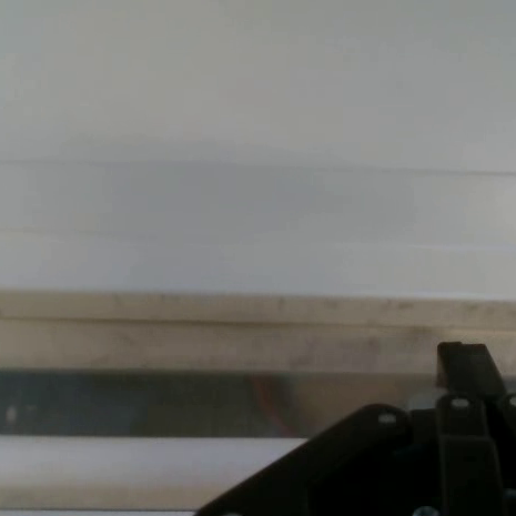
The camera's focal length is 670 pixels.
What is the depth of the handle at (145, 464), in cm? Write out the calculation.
Real size ≈ 2.1 cm
Edge pixels: (145, 437), (145, 509)
Size in pixels = 509 − 437 = 72 px
Depth = focal length × real size / size in pixels = 670 × 2.1 / 72 = 19.5 cm
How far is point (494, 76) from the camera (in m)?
0.28
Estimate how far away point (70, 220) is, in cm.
23.0
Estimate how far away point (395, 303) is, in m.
0.22
